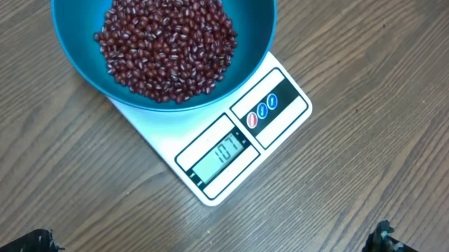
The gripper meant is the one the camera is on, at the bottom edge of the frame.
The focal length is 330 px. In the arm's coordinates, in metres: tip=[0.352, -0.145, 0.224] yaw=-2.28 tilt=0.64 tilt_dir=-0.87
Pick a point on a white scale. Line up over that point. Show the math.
White scale: at (215, 141)
Going straight down, the gripper lands at: (185, 208)
Error right in the image ~ 0.026 m
Error up in the image ~ 0.065 m
Image right, in the arm's axes = (cos(yaw), sin(yaw)) = (cos(-2.28), sin(-2.28)) = (-0.651, -0.759)
Image up, in the arm's axes = (-sin(yaw), cos(yaw)) = (0.759, -0.651)
Move = error right * image right + error up * image up = 0.026 * (-0.651, -0.759) + 0.065 * (0.759, -0.651) = (0.032, -0.062) m
New position = tip + move = (0.352, -0.145) + (0.032, -0.062) = (0.384, -0.207) m
Distance to move = sqrt(0.032**2 + (-0.062)**2) = 0.070 m
Lined up to begin with (within 0.02 m)? 0.070 >= 0.02, so no
